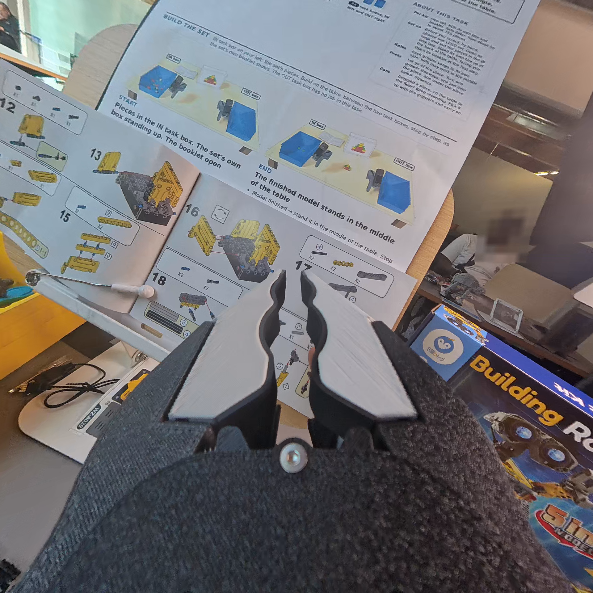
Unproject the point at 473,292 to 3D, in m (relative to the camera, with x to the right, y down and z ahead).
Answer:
(1.021, -0.022, 1.432)

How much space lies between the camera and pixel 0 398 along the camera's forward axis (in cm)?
25.9

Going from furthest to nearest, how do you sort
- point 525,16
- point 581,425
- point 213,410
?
point 581,425
point 525,16
point 213,410

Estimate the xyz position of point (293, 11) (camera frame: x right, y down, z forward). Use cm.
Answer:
(-0.3, -23.8, 20.8)

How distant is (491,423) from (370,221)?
29.0 cm

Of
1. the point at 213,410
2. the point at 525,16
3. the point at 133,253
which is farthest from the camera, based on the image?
the point at 525,16

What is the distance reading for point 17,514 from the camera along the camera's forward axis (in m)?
0.203

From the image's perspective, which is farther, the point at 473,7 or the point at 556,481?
the point at 556,481

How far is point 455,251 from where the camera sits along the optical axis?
76.26 inches

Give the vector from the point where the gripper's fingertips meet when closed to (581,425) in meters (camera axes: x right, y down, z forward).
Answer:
(0.282, 0.142, 0.093)

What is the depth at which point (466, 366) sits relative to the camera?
0.993 feet

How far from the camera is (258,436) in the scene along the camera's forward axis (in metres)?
0.281

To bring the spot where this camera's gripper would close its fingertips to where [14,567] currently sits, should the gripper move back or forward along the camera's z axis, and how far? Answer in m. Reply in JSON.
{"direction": "forward", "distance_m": 0.027}

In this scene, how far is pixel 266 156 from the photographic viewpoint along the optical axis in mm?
194

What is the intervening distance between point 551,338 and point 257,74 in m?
1.928

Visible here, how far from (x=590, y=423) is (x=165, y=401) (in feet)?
1.241

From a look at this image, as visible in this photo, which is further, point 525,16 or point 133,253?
point 525,16

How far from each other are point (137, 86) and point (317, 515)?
0.972 ft

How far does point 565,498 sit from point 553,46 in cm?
366.9

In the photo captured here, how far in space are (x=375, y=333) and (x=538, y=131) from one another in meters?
4.185

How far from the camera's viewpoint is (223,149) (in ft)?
0.649

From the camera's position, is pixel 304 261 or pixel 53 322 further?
pixel 53 322

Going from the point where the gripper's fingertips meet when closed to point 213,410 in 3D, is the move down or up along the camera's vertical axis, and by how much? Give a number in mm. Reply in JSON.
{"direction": "down", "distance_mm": 44}

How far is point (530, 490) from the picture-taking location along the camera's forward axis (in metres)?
0.280

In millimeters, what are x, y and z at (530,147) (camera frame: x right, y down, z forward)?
(2680, -1711, 2850)

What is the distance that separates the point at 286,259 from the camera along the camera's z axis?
189mm

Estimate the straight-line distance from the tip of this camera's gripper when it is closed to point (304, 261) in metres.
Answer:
0.038
